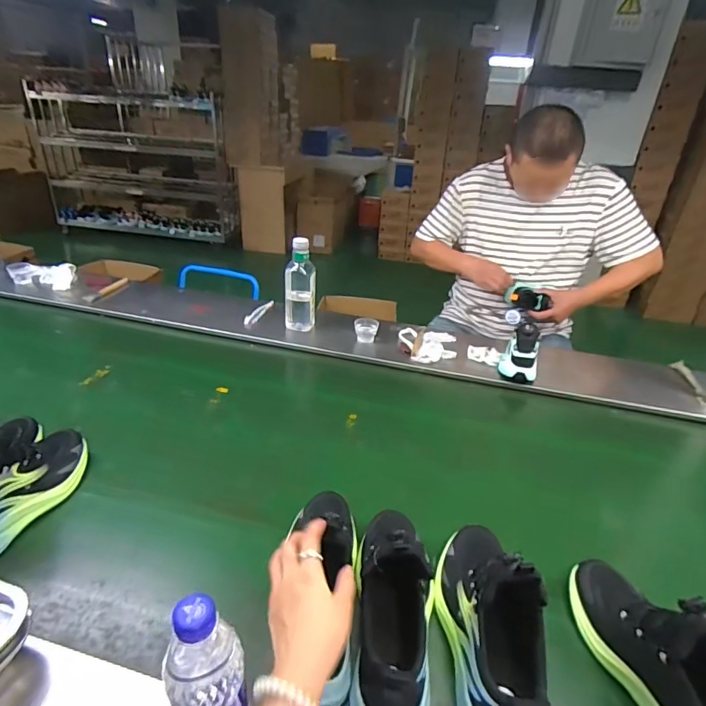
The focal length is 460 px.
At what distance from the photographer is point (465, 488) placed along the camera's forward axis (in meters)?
0.86

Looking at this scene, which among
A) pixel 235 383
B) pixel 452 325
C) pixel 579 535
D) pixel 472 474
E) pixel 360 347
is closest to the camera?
pixel 579 535

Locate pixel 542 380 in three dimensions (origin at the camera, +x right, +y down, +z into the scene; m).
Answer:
(0.609, 0.089, 1.471)

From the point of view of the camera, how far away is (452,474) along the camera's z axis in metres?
0.88

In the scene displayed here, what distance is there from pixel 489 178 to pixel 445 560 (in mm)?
1156

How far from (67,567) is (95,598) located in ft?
0.24

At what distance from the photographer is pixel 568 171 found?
1.16 meters

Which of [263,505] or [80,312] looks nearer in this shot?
[263,505]

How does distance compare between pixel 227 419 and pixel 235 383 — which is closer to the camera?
pixel 227 419

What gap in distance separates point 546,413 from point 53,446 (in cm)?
101.8

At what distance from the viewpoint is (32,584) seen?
0.59 meters

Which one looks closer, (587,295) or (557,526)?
(557,526)

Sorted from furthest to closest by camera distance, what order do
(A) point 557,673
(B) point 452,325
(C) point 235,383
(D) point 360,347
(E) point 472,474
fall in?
1. (B) point 452,325
2. (D) point 360,347
3. (C) point 235,383
4. (E) point 472,474
5. (A) point 557,673

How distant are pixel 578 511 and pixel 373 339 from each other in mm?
620

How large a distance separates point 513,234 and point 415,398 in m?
0.65

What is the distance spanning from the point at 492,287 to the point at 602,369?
0.41 meters

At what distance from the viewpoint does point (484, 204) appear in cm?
142.7

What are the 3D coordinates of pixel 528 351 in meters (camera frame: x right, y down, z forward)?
(0.421, -0.004, 1.099)

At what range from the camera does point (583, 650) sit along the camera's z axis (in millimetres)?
581

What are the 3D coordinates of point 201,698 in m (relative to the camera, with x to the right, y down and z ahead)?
(-0.120, 0.274, 0.363)

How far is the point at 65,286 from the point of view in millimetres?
1372

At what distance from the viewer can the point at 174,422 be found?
3.004ft

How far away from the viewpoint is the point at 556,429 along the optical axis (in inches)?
42.98
